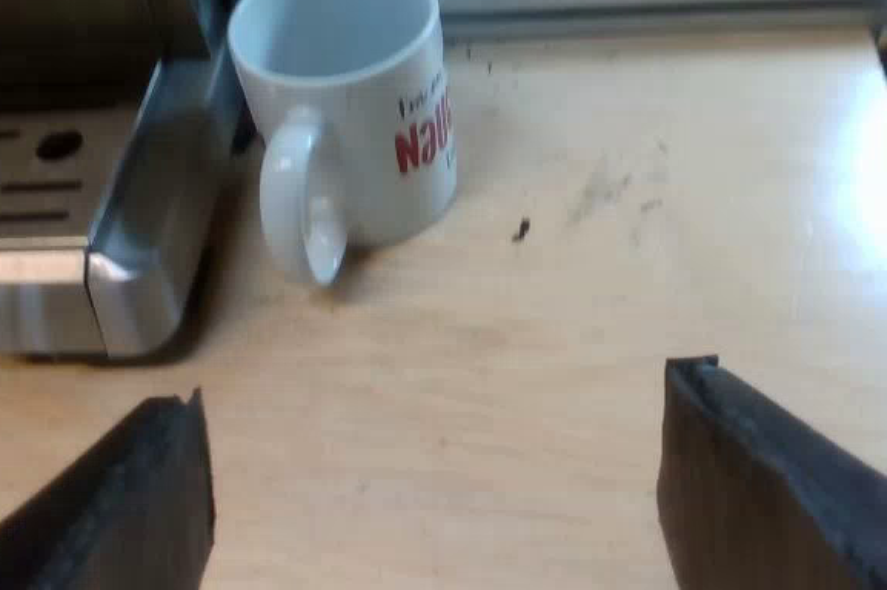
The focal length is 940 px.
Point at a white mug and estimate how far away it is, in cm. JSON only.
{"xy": [335, 37], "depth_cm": 40.3}
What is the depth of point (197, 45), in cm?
41.3
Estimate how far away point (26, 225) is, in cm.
35.6
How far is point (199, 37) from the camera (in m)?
0.41
